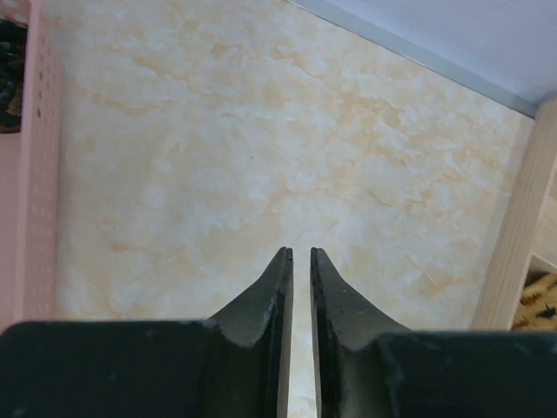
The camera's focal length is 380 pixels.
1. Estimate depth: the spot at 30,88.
263 mm
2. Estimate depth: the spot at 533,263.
399 mm
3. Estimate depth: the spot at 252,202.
374 mm
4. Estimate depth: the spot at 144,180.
354 mm
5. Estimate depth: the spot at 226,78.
388 mm
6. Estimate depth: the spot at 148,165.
357 mm
